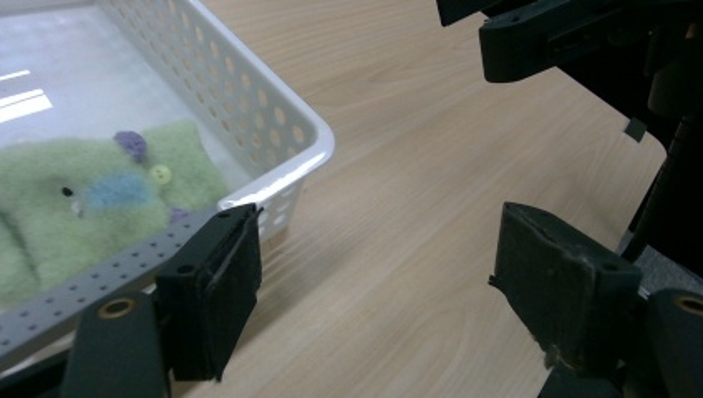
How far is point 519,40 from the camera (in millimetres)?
125

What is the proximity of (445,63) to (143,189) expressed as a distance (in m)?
0.343

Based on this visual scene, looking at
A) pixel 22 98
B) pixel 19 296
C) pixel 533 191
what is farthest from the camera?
pixel 533 191

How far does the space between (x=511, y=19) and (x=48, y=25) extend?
0.323 m

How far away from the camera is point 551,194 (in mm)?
316

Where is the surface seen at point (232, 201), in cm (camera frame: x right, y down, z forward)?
(-4.2, 0.1, 12.8)

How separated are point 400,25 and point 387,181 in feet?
0.815

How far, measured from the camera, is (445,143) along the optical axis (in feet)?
1.044

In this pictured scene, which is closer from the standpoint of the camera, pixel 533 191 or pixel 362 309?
pixel 362 309

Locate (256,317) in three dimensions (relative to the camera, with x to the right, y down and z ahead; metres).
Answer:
(-0.049, 0.063, 0.189)

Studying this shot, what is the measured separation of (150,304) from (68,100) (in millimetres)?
244

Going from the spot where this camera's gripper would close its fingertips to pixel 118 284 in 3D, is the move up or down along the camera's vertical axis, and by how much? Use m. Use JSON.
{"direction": "down", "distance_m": 0.019}

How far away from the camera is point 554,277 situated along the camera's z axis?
7.0 cm

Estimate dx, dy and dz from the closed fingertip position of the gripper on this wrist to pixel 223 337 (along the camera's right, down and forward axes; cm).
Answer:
(-3.5, 2.0, -4.4)

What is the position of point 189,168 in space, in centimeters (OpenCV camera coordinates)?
(-8.4, -1.6, 18.7)

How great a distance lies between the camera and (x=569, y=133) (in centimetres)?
38.3

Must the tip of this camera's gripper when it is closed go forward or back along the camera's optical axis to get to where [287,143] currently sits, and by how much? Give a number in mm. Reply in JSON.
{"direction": "forward", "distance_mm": 74}

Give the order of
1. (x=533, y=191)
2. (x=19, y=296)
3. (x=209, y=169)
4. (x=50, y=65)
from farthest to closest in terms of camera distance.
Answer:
(x=533, y=191)
(x=50, y=65)
(x=209, y=169)
(x=19, y=296)

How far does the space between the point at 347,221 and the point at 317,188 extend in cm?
3.2

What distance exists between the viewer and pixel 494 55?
5.11 inches

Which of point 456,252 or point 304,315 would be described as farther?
point 456,252

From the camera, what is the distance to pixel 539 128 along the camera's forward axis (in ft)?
1.225

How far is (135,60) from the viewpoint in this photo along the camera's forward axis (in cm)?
27.1

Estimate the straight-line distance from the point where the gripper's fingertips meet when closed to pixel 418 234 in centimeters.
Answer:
14.5

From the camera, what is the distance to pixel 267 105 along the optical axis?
185 mm

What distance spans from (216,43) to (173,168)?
7.2 centimetres

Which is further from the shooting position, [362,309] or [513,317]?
[513,317]
